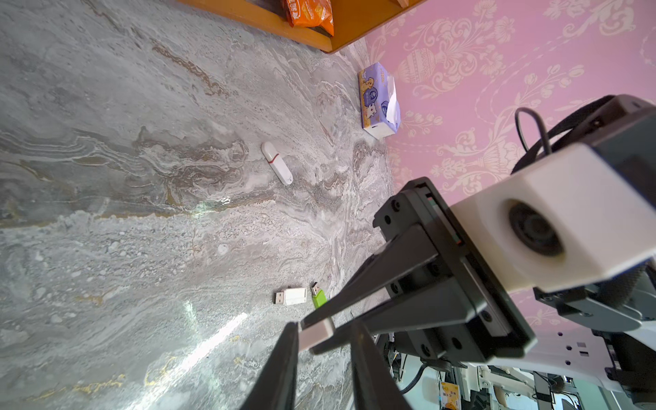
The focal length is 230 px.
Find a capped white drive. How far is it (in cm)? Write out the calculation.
Location: (277, 163)
Endpoints: (264, 142), (289, 184)
Apparent size = √((289 − 264)² + (184 − 142)²) = 49 px
Real size ≈ 5.8 cm
Depth = focal length × real size / apparent size = 230 × 5.8 / 49 = 27.2 cm
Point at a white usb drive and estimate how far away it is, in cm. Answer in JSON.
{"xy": [291, 296], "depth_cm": 28.4}
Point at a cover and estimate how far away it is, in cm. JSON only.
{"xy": [316, 331], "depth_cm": 11.0}
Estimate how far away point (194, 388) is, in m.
0.191
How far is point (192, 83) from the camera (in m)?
0.218
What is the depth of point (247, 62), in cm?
27.7
